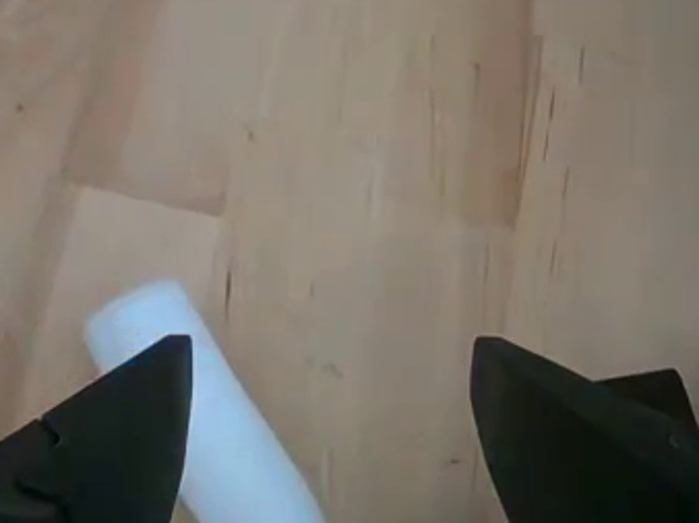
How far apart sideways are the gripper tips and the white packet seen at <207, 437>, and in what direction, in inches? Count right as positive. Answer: -1.1
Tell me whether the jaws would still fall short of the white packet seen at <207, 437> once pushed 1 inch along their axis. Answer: yes
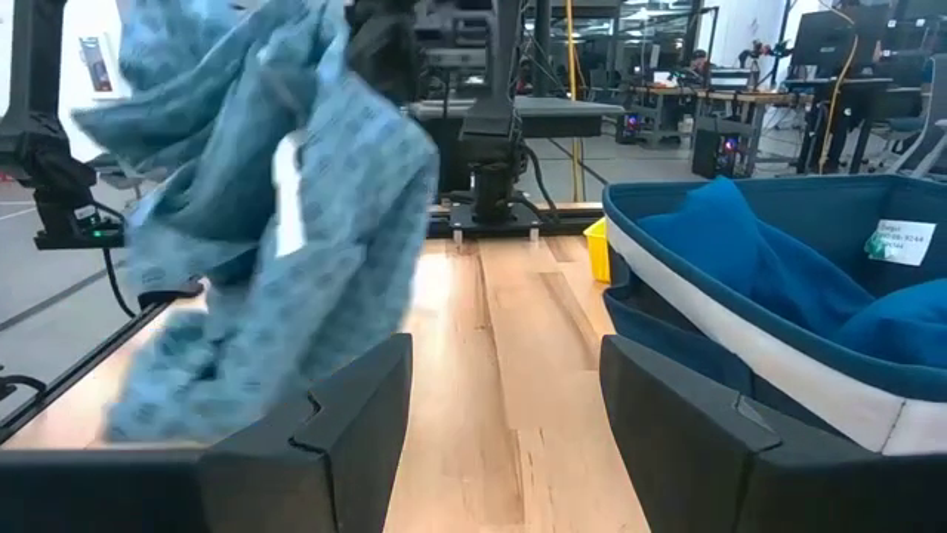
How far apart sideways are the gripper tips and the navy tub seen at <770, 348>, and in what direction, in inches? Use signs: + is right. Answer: 4.4
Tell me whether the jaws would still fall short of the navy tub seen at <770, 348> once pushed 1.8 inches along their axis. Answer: yes
